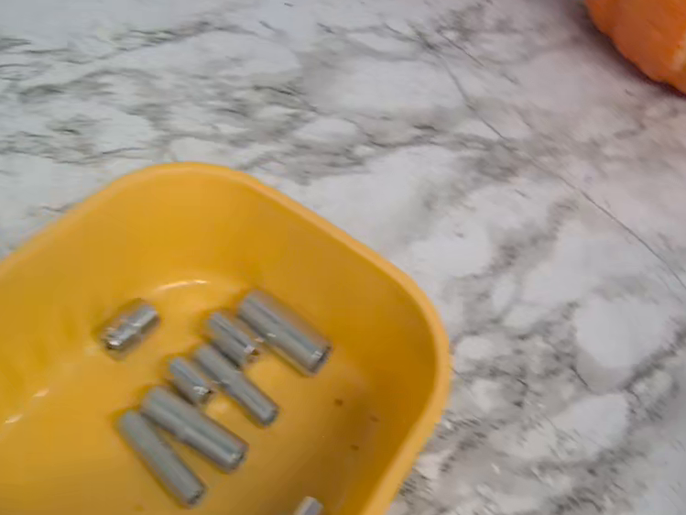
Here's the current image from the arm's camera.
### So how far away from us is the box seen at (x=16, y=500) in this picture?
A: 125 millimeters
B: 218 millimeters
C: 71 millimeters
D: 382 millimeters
B

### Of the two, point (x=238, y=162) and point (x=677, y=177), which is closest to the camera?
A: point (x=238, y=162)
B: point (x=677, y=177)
A

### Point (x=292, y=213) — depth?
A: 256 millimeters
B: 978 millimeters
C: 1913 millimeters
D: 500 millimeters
A

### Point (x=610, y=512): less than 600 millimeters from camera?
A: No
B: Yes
B

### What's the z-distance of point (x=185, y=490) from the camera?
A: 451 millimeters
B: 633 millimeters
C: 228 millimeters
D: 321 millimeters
C

